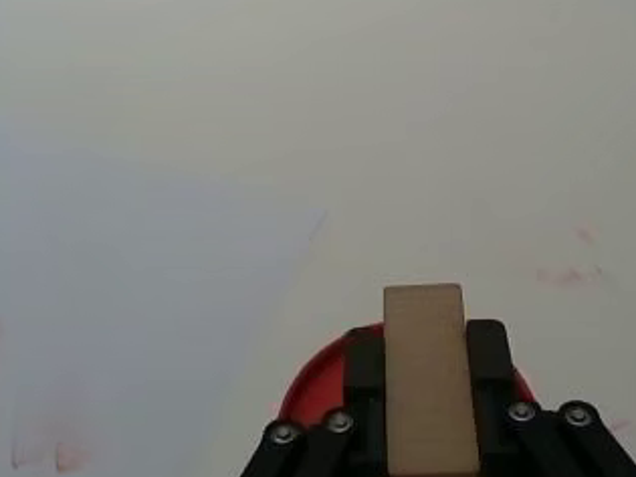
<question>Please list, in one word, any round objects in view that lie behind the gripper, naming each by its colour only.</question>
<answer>Red</answer>
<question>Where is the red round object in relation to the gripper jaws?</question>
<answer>The red round object is beneath the gripper jaws, on the pale surface.</answer>
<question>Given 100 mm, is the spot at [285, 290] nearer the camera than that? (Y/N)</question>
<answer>N.</answer>
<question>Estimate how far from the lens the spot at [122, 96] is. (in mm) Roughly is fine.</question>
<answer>Estimated at 297 mm.</answer>
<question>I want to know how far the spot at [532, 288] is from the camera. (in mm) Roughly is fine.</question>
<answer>Roughly 234 mm from the viewpoint.</answer>
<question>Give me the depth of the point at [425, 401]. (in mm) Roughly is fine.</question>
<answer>About 152 mm.</answer>
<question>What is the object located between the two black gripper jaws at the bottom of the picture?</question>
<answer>A tan rectangular block</answer>
